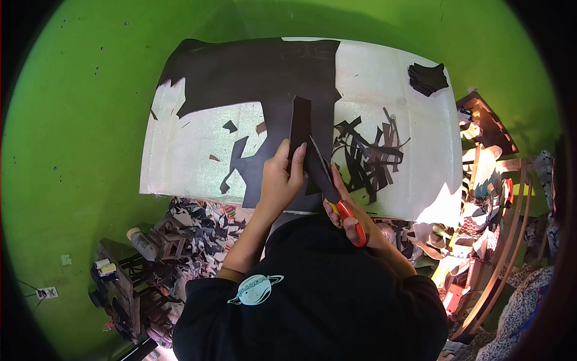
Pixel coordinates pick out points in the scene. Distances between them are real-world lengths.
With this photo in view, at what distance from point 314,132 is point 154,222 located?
4.726 ft

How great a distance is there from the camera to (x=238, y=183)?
0.525 meters

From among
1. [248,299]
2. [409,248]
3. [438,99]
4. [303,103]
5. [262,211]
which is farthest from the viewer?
[409,248]

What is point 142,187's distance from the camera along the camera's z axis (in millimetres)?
576

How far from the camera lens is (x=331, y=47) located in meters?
0.486

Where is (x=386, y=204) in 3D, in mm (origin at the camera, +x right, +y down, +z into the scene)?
(294, 66, 466)

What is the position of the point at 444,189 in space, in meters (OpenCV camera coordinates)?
(0.516, 0.026, 0.428)

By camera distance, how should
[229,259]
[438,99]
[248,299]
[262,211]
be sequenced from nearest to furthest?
1. [248,299]
2. [262,211]
3. [229,259]
4. [438,99]

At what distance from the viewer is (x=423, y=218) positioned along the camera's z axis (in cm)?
45.1

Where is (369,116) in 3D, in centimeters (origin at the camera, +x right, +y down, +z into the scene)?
(25.2, -18.8, 47.7)

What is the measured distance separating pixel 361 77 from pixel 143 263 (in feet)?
5.680

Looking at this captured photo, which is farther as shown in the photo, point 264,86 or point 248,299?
point 264,86

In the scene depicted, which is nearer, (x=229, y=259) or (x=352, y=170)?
(x=229, y=259)

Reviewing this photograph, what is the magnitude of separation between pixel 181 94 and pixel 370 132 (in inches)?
26.05

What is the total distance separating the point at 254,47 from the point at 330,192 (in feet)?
1.895

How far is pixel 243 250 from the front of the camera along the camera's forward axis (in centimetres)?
31.0

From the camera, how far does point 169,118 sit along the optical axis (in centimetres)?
56.9

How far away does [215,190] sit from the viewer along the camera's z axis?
534 millimetres

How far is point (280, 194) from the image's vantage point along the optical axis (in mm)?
265

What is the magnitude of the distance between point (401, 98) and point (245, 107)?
0.498 metres

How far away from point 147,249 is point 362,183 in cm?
117.9

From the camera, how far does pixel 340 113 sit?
487 millimetres

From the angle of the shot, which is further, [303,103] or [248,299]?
[303,103]
